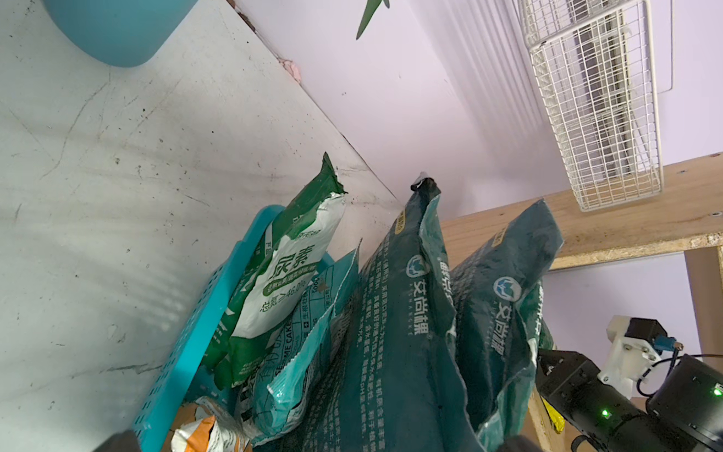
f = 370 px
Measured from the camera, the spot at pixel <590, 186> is 0.515 metres away.
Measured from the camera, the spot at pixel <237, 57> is 0.480 metres away.
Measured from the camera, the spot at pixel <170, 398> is 0.216 metres away.
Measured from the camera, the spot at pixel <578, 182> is 0.503 metres away.
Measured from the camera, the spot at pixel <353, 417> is 0.222 metres away.
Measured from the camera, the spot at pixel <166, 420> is 0.210 metres away.
